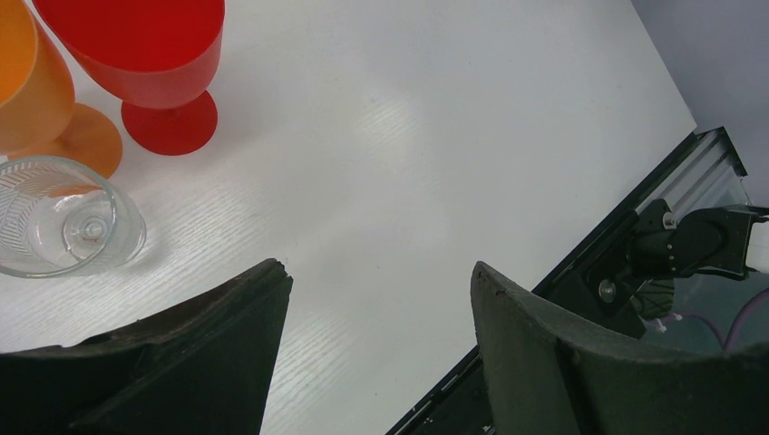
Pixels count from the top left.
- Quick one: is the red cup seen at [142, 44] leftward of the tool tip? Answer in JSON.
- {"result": true}
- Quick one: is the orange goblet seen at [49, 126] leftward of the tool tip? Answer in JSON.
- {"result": true}
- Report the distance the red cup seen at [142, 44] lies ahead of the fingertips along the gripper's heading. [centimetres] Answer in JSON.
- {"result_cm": 10.7}
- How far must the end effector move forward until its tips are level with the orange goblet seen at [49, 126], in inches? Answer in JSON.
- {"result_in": 3.5}
